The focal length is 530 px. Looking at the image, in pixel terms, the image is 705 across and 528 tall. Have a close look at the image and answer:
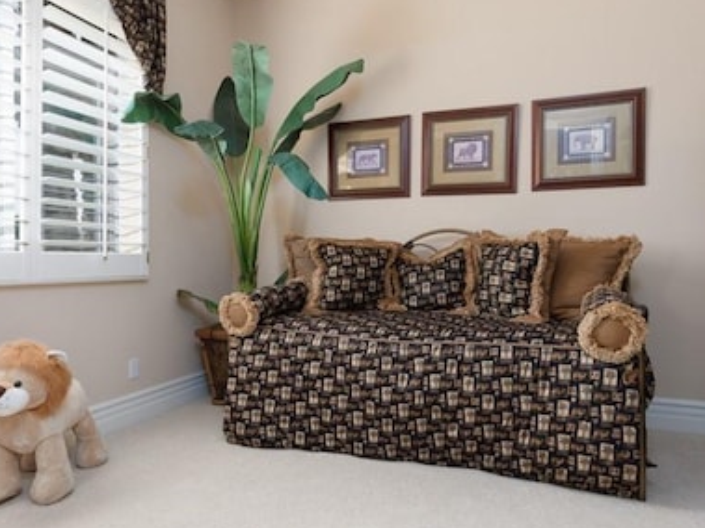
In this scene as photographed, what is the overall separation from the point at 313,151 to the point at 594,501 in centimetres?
262

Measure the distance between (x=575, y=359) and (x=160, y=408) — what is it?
7.25ft

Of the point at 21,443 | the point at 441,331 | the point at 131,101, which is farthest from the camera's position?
the point at 131,101

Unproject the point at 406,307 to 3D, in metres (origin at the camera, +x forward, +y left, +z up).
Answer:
(2.97, -0.29, -0.24)

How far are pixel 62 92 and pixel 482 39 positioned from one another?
2356 mm

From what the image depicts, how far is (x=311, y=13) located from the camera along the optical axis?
3674mm

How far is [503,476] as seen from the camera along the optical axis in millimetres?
2195

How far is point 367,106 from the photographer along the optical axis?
3537 millimetres

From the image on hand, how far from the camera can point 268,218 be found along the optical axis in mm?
3772

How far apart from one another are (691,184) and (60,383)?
3111mm

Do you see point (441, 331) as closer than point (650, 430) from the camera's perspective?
Yes

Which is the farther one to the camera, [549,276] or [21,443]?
[549,276]

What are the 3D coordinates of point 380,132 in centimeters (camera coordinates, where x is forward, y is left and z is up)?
(350, -17, 85)

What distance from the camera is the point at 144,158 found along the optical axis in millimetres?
2885

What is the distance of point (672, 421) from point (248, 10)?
3724mm

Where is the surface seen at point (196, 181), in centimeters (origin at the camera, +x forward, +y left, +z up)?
(337, 101, 53)

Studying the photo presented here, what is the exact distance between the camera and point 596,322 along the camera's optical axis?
6.60ft

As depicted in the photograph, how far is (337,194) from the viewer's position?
3611mm

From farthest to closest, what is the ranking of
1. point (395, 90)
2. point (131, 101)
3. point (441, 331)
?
point (395, 90)
point (131, 101)
point (441, 331)

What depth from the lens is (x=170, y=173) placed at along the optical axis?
313 centimetres

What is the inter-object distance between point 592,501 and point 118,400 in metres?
2.23

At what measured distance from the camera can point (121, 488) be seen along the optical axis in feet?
6.55
